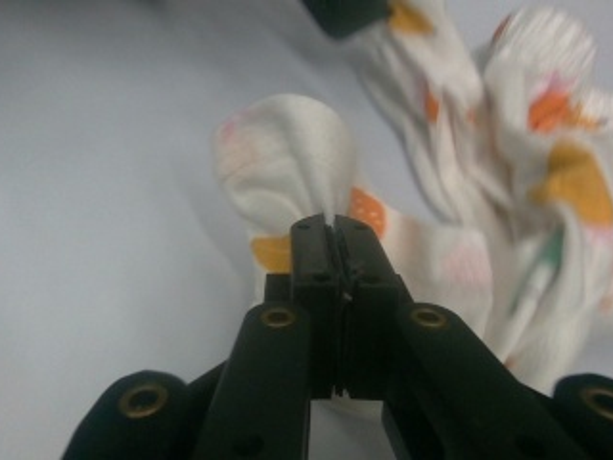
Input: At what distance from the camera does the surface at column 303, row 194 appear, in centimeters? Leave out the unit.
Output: 10.7
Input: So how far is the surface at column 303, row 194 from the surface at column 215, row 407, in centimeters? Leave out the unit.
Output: 6.4
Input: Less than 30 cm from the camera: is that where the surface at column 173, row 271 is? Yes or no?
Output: Yes
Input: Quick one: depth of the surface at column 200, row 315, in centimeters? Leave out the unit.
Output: 12.6
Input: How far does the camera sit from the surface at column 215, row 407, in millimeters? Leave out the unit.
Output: 53
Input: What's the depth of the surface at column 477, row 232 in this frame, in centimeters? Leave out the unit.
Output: 9.7
